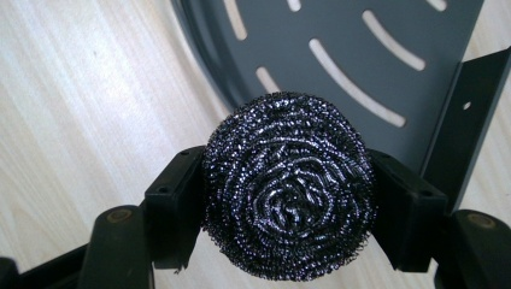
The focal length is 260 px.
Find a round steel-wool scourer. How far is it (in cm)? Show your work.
Position in the image: (289, 174)
Edge pixels: (207, 188), (374, 185)
Apparent size = √((374 - 207)² + (188 - 185)²) = 167 px
Physical size ≈ 5.0 cm
Distance = focal length × physical size / apparent size = 260 × 5.0 / 167 = 7.8 cm
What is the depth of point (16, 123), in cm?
17.7
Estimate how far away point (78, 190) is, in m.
0.18
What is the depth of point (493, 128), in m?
0.19
